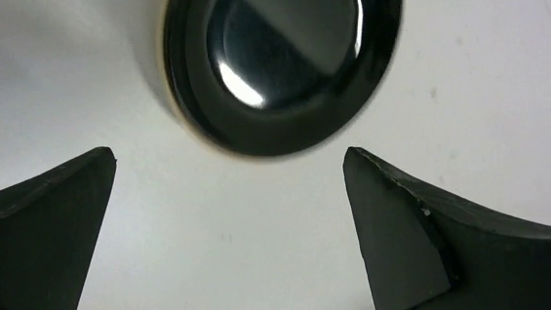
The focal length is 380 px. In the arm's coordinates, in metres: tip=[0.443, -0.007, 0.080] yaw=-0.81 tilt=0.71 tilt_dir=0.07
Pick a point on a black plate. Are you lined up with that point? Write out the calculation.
Black plate: at (281, 25)
Spot straight below the gripper: (180, 114)
Offset right in the image: about 0.064 m
Offset up in the image: about 0.040 m
Image right, in the arm's axes = (cos(yaw), sin(yaw)) = (cos(-0.81), sin(-0.81)) = (0.689, -0.724)
Image up, in the arm's axes = (-sin(yaw), cos(yaw)) = (0.724, 0.689)
Move = offset right * image right + offset up * image up = 0.064 * (0.689, -0.724) + 0.040 * (0.724, 0.689) = (0.073, -0.019) m
New position = tip + move = (0.443, -0.007) + (0.073, -0.019) = (0.516, -0.026) m
Length of the move = sqrt(0.073^2 + (-0.019)^2) = 0.075 m
Lined up (within 0.02 m)? 0.075 >= 0.02, so no
